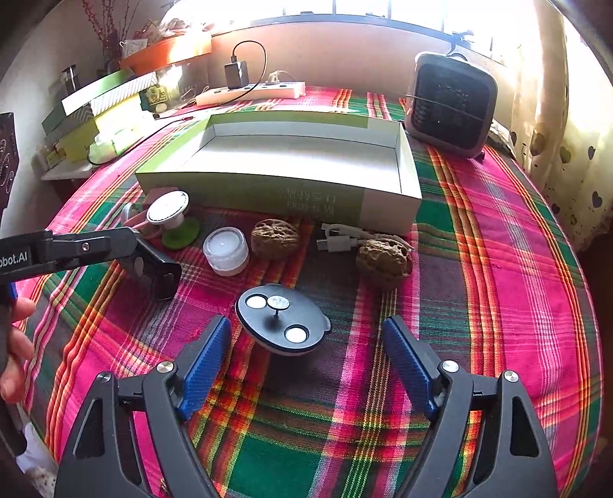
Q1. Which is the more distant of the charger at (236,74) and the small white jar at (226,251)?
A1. charger

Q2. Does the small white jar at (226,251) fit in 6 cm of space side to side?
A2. Yes.

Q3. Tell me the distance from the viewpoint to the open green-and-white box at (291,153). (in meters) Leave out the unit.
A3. 0.234

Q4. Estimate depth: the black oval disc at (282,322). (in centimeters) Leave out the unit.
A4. 10.4

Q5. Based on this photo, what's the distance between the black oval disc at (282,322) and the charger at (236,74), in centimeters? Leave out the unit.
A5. 53.6

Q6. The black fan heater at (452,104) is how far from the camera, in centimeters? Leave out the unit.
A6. 19.8

